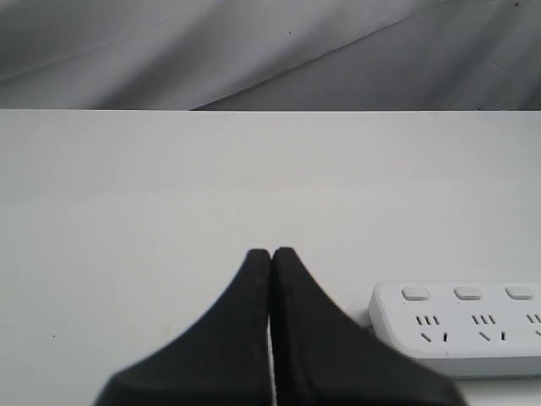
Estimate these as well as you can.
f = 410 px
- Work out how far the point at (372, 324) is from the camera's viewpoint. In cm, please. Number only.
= 32.3
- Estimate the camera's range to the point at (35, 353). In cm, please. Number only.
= 30.0
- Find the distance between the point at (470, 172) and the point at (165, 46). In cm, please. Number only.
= 61.7
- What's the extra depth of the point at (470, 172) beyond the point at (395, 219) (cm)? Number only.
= 9.2
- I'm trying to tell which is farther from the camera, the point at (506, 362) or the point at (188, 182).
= point at (188, 182)
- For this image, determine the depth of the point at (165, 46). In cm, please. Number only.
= 84.3
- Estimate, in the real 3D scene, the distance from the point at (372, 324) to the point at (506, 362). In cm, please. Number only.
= 9.1
